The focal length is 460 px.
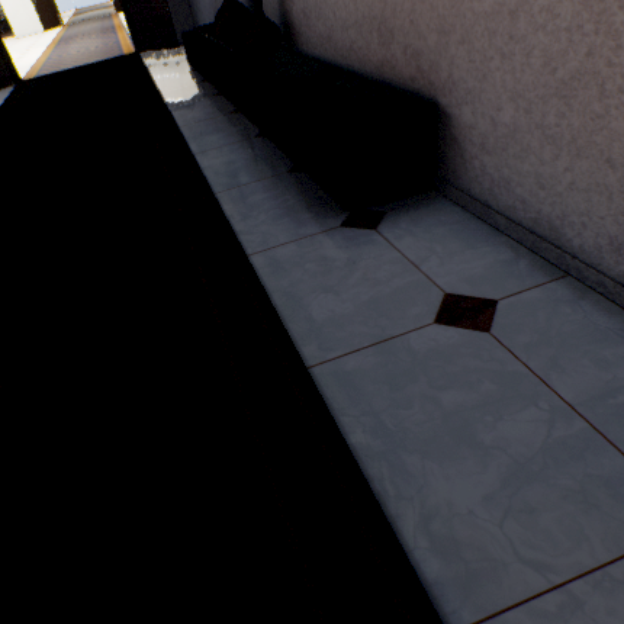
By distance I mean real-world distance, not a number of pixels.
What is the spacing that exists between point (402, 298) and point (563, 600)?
0.95 m

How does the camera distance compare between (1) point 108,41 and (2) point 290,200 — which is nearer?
(2) point 290,200

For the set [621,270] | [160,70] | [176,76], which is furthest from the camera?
[160,70]

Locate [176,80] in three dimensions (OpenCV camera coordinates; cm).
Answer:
(-155, -260, 518)

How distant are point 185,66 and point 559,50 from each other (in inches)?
217

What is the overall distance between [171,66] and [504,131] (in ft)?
18.3

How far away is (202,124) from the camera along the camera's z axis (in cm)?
366

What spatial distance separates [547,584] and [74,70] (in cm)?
855

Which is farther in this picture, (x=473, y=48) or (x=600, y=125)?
(x=473, y=48)

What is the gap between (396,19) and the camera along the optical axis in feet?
6.85

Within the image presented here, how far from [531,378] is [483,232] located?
766mm

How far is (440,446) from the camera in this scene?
3.79 feet

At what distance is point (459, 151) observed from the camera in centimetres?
198

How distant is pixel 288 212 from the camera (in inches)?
88.5

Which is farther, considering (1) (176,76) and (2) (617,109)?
(1) (176,76)

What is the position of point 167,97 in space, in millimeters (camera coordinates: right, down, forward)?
(-1455, -2130, 4575)

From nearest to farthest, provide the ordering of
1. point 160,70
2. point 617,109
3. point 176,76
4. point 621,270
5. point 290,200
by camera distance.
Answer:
point 617,109 → point 621,270 → point 290,200 → point 176,76 → point 160,70

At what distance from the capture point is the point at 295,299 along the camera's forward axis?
1.70m

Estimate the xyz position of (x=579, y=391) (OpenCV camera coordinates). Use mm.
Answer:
(678, 204, 1237)

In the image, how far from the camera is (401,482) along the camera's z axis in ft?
3.58

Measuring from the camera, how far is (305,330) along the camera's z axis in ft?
5.11

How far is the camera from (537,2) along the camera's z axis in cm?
141

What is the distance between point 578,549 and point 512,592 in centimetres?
16
